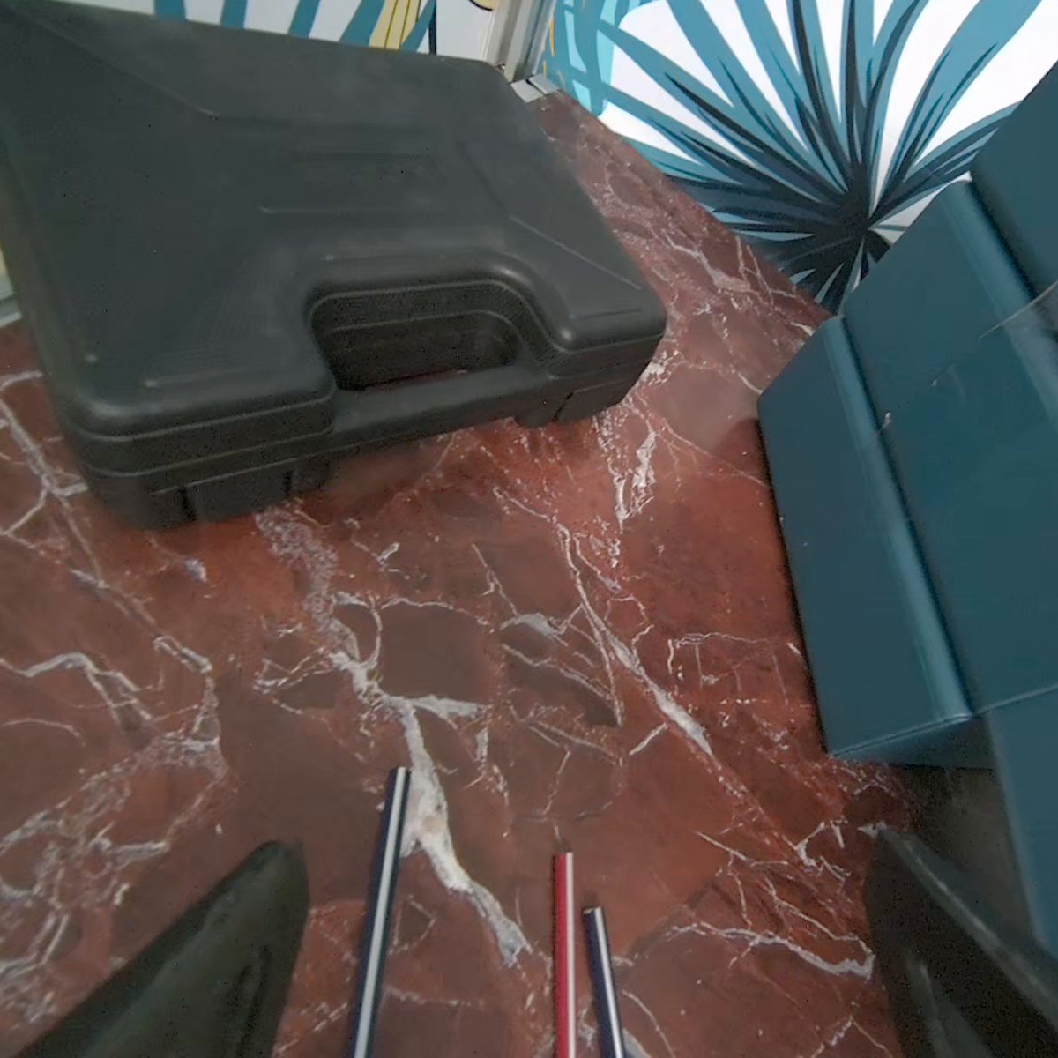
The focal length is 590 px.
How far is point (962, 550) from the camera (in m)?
0.226
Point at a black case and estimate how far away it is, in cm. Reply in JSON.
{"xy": [319, 266], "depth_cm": 20.8}
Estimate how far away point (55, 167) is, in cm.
18.4
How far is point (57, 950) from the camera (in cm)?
15.3
